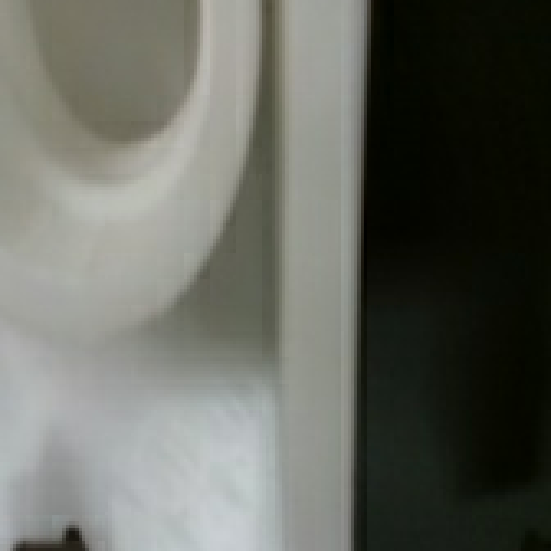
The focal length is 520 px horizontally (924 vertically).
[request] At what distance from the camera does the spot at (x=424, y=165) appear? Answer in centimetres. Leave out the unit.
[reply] 7.9
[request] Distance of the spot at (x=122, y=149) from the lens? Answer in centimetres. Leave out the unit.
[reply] 7.2
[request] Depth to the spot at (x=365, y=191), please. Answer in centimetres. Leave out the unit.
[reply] 7.9
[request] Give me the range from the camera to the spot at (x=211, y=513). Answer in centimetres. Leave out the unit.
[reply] 8.9
